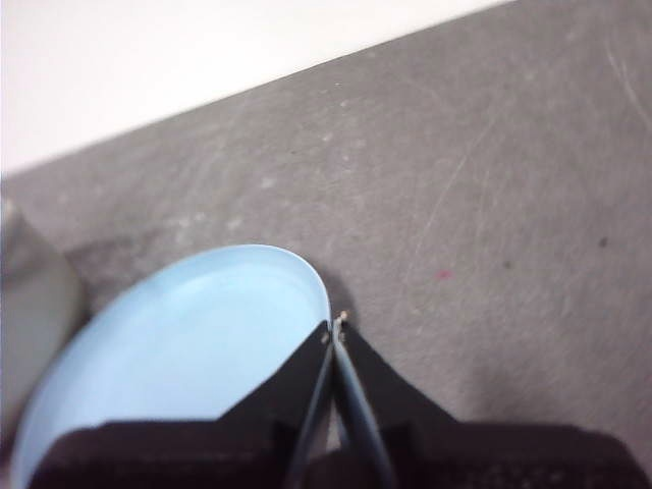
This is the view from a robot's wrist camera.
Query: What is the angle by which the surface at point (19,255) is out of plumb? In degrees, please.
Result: 15°.
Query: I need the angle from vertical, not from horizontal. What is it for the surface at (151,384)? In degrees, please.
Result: 89°.
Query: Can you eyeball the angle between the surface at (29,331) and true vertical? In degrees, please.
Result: 5°.
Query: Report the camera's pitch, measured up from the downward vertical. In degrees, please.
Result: 54°.
